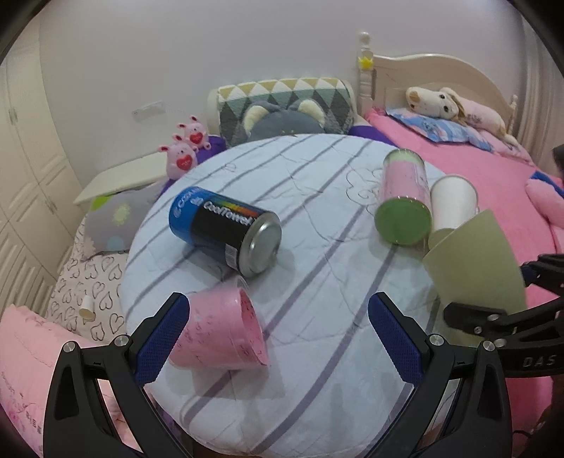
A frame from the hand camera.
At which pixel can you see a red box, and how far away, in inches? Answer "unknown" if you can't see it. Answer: unknown
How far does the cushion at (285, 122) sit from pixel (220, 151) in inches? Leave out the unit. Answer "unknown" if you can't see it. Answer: 11.9
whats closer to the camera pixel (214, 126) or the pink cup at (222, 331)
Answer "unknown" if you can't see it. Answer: pink cup at (222, 331)
